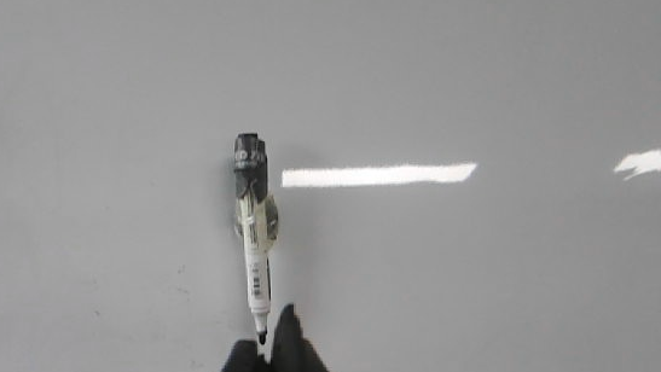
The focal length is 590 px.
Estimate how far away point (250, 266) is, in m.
0.377
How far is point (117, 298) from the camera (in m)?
0.396
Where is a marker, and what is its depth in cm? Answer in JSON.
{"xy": [256, 210], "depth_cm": 36.9}
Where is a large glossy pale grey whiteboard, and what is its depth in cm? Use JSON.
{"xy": [65, 274], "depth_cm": 39.3}
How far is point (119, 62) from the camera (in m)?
0.387
